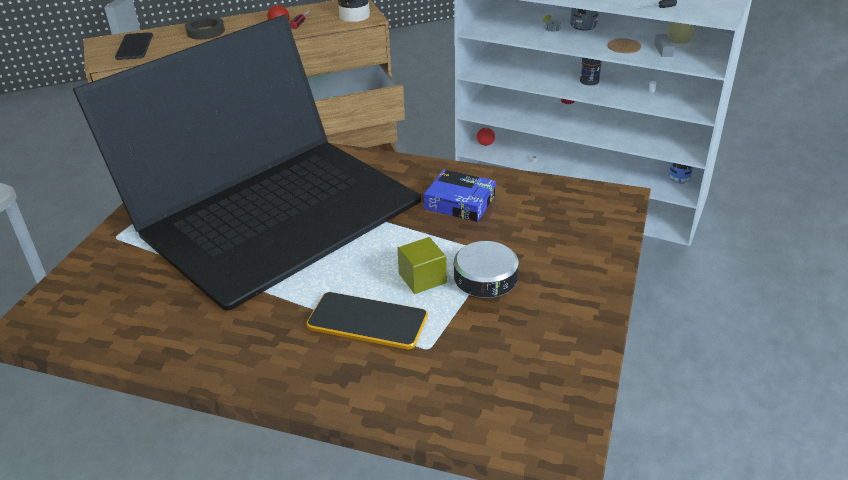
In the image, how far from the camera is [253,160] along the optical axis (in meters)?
1.27

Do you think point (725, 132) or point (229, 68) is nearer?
point (229, 68)

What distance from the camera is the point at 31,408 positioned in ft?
6.49

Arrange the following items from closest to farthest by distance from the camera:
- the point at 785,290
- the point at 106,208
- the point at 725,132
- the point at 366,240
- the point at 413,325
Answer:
the point at 413,325 → the point at 366,240 → the point at 785,290 → the point at 106,208 → the point at 725,132

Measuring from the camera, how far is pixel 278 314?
103.2 centimetres

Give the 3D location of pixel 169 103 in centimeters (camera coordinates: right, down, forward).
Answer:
(-37.2, -20.0, 117.1)

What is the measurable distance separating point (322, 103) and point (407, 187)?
1.05m

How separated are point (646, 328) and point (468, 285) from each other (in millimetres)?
1241

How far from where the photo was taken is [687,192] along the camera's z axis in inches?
94.15

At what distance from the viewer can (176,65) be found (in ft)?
3.84

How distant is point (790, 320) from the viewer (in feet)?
7.05

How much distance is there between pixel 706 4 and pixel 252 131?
1414 millimetres

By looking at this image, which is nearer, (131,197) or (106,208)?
(131,197)

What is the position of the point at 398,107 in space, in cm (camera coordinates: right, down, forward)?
(-7.3, -38.0, 229.8)

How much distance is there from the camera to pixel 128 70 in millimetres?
1128

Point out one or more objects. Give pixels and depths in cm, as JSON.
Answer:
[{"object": "cube", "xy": [422, 265], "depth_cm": 103.1}, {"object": "laptop", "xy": [234, 163], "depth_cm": 124.8}]

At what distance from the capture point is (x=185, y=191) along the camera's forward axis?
120.3 cm

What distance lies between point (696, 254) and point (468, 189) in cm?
140.7
